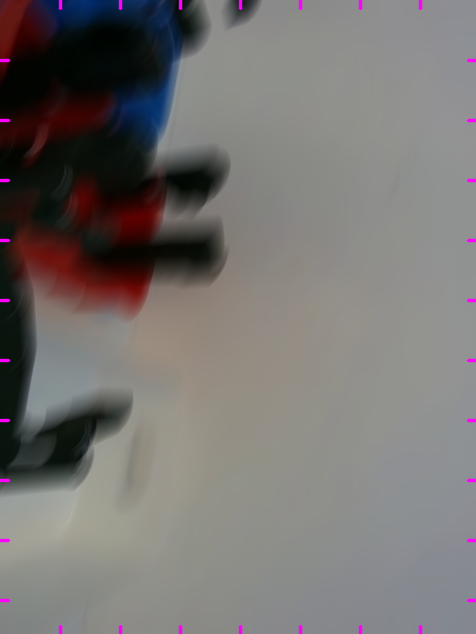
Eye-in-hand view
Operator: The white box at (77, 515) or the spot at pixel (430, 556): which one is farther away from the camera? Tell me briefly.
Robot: That would be the white box at (77, 515).
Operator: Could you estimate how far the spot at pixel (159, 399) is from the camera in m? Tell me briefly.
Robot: It's roughly 0.460m from the lens.
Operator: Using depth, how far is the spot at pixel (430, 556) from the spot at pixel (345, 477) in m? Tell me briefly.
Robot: Just about 0.102m.
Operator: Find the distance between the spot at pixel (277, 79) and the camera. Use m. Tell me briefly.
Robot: Maybe 0.626m.
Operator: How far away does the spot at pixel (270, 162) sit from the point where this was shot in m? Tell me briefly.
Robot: Looks like 0.581m.
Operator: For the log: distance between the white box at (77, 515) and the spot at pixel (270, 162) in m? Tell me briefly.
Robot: I'd say 0.527m.
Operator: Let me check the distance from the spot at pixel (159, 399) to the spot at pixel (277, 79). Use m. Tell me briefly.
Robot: Around 0.531m, point to point.
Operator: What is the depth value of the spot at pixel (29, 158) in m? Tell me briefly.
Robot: 0.277m.
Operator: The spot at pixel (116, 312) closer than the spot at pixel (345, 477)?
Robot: No
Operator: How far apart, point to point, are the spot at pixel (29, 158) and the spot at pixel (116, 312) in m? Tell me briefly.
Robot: That's roughly 0.277m.
